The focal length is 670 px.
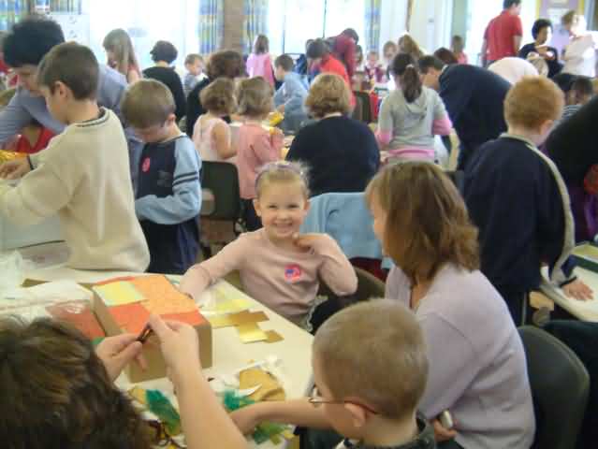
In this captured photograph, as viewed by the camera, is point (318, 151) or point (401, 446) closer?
point (401, 446)

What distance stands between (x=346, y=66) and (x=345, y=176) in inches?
199

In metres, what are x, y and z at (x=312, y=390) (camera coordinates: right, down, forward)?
(0.03, 0.39, 1.59)

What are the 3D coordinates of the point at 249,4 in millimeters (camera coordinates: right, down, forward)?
(-749, -3328, 10109)

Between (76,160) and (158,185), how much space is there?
753 millimetres

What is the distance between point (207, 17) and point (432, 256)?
8.91m

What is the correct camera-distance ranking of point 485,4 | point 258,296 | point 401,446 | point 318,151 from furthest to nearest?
point 485,4 > point 318,151 > point 258,296 > point 401,446

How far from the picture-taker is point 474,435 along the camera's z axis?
158 cm

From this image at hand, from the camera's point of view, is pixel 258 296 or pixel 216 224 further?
pixel 216 224

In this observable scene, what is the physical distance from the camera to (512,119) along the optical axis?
2.75 meters

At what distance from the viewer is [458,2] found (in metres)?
11.8

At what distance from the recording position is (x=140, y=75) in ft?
15.4

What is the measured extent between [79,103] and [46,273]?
56 cm

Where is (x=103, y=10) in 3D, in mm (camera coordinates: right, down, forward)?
(-2581, -2822, 8836)

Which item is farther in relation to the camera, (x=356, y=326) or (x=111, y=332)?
(x=111, y=332)

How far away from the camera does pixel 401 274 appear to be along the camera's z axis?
186 centimetres

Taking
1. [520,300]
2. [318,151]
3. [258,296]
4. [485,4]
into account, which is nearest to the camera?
[258,296]

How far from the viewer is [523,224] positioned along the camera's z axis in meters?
2.58

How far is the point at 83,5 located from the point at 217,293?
7497 mm

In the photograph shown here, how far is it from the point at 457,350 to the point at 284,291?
0.82m

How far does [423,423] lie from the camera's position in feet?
4.26

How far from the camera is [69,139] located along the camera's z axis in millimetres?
2057

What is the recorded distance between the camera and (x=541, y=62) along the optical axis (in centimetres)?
703
